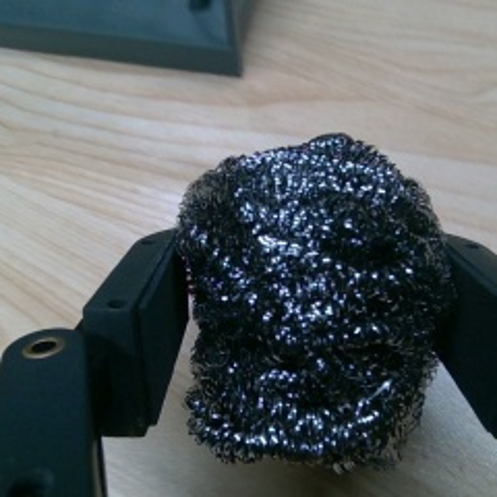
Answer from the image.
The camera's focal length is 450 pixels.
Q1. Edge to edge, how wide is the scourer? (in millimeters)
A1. ~45 millimeters

